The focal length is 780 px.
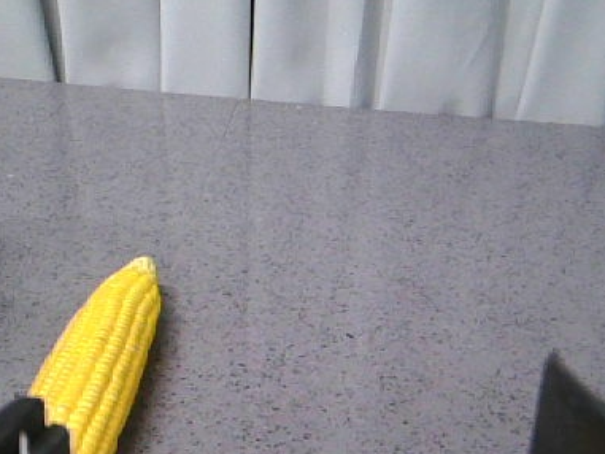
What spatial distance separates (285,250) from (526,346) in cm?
17.7

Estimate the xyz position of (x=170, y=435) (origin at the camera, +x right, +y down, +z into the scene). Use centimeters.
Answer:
(-6.9, 10.9, 40.5)

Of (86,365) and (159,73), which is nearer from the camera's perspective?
(86,365)

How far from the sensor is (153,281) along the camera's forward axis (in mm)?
462

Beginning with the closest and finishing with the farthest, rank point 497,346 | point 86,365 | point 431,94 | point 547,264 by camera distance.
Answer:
1. point 86,365
2. point 497,346
3. point 547,264
4. point 431,94

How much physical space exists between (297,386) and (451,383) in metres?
0.090

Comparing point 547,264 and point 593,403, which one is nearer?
point 593,403

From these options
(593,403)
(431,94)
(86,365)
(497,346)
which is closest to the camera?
(593,403)

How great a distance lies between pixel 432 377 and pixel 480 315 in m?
0.073

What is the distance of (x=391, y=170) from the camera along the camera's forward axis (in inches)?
26.68

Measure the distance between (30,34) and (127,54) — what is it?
0.095m

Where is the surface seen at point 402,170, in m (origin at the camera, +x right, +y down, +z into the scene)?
(0.086, -0.049, 0.679)

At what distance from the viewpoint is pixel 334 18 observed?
750mm

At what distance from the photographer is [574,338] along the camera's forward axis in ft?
1.627

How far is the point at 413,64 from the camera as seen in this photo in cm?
76.3

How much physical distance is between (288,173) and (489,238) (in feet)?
0.577

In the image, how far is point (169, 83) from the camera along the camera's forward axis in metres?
0.794

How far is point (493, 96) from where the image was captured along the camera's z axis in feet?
2.550

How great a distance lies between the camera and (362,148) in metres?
0.711

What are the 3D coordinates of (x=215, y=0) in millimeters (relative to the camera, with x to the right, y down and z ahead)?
(-83, -214, 742)

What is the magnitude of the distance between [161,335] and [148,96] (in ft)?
1.230

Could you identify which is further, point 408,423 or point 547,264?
point 547,264

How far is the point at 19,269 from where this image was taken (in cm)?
52.0
